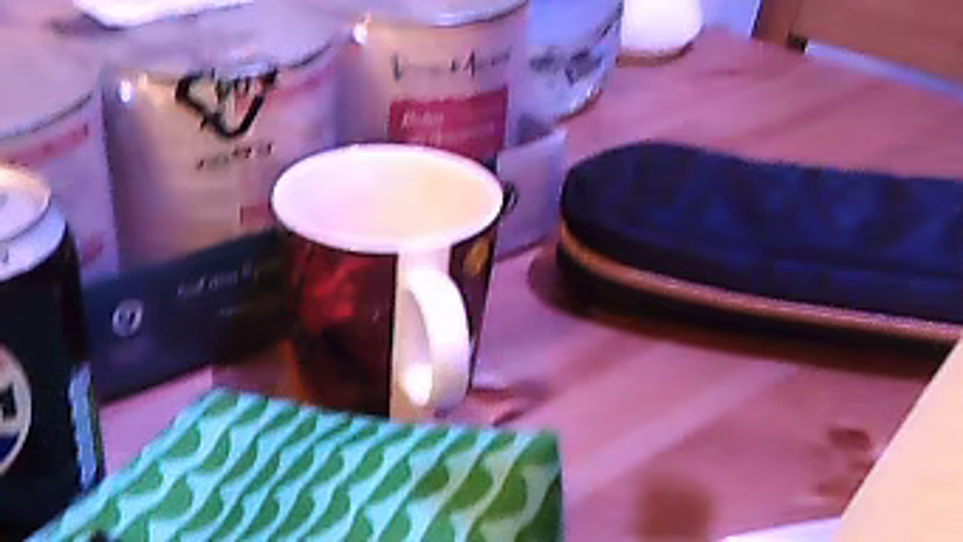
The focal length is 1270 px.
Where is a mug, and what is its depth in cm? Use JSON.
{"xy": [388, 224], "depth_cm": 45.0}
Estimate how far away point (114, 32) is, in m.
0.491
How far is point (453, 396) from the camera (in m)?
0.435
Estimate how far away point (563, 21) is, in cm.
67.4
